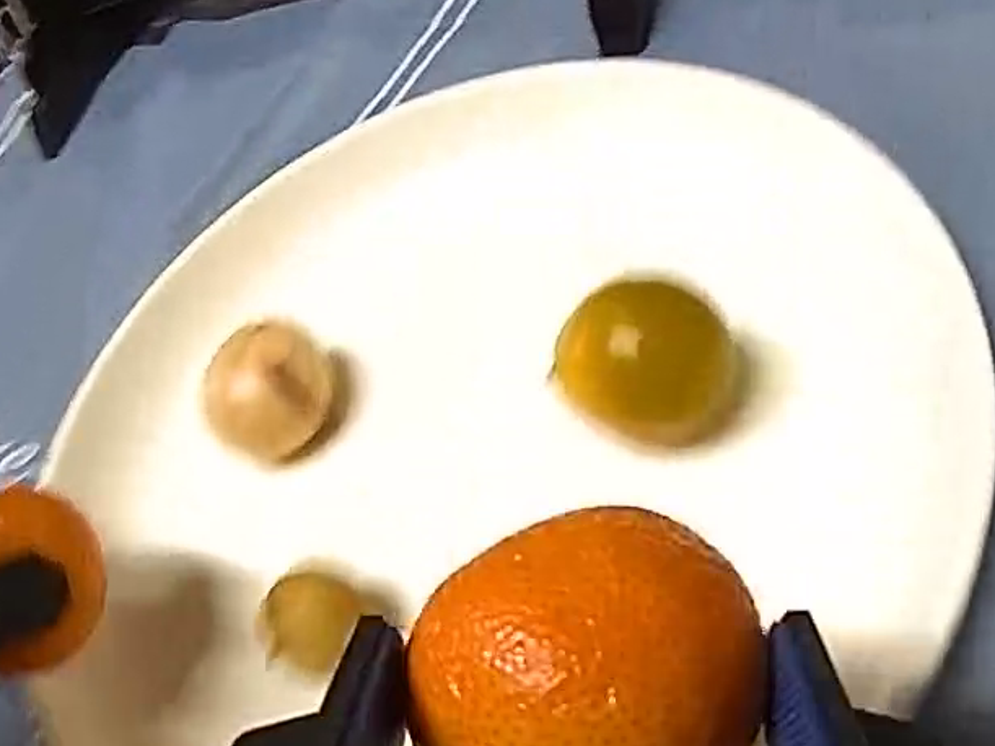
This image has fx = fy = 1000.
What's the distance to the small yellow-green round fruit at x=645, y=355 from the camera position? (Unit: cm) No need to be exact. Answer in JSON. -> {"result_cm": 22}
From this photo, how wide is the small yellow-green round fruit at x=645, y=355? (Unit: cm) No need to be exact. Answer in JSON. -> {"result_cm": 4}
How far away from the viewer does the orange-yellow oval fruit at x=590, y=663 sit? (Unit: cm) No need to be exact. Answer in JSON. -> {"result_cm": 10}
